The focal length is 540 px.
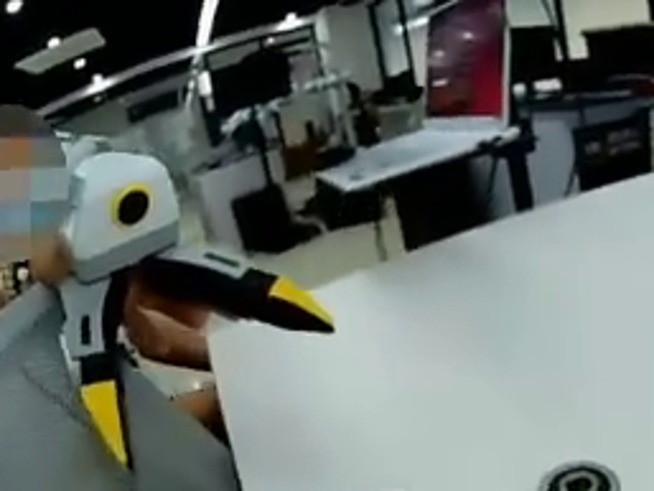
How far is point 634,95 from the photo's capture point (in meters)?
1.920

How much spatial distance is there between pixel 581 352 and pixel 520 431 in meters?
0.094

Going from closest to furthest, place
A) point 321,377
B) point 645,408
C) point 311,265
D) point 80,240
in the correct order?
point 645,408 < point 80,240 < point 321,377 < point 311,265

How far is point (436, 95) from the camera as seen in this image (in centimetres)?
94.1

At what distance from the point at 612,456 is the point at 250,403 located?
290 millimetres

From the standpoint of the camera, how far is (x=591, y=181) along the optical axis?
6.362 feet

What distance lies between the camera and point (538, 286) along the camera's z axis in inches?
18.59

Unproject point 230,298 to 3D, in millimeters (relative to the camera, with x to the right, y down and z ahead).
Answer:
(-65, 33, 353)

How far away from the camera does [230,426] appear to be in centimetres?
41.1

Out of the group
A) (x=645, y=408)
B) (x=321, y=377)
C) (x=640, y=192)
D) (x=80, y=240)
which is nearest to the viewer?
(x=645, y=408)

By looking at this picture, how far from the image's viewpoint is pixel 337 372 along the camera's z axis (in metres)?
0.438

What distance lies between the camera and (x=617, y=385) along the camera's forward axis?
29.9 cm

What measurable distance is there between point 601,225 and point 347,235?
9.219ft

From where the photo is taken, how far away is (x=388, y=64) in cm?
497.4

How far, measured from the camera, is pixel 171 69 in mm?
4767

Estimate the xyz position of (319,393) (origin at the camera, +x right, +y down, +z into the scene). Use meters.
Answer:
(-0.009, 0.114, 0.415)

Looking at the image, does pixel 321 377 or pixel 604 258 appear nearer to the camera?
pixel 321 377

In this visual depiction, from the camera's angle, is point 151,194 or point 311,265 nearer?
point 151,194

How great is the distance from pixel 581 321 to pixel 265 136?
343.9cm

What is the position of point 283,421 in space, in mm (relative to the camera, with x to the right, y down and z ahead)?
(-37, 129, 393)

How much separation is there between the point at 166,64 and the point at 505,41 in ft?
15.302

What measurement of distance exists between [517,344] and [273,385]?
20.8 centimetres

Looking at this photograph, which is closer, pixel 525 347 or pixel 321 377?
pixel 525 347
